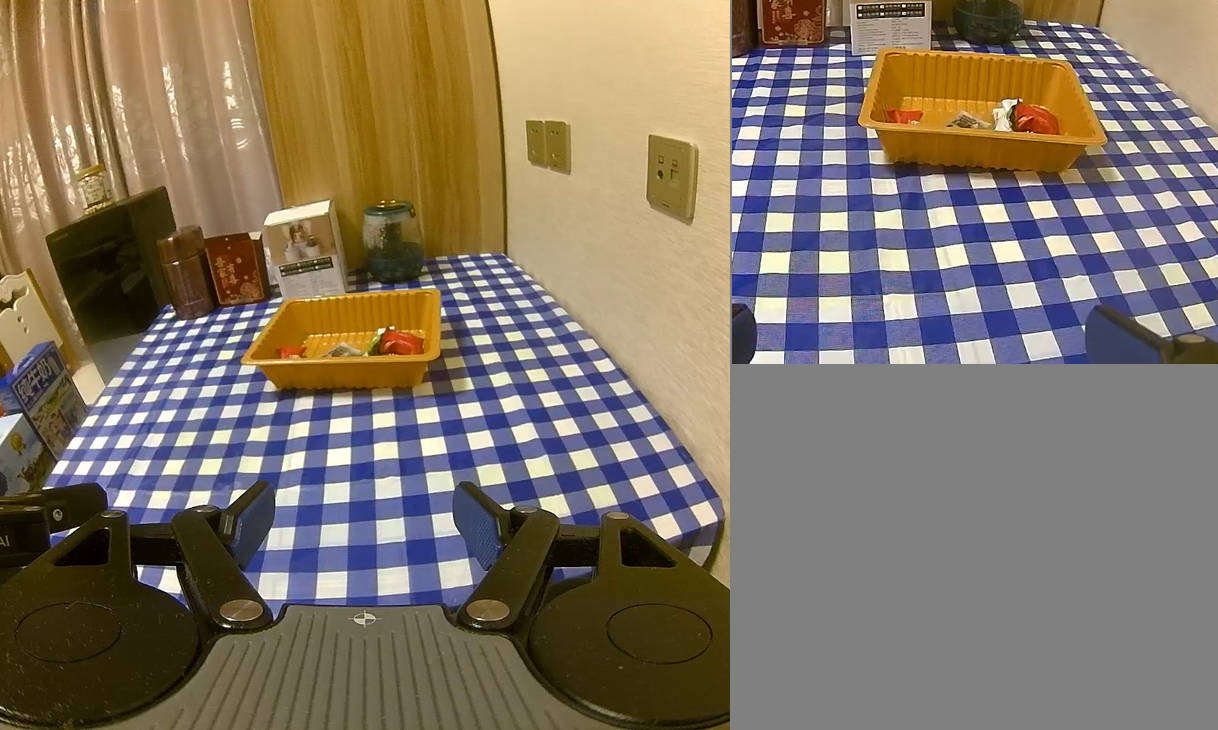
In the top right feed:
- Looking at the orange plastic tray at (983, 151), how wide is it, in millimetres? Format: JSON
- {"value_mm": 271}
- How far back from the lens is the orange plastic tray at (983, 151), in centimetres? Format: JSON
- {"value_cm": 55.3}
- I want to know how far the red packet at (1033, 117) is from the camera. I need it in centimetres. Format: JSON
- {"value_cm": 61.4}
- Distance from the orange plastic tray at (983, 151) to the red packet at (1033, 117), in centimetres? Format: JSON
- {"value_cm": 10.6}
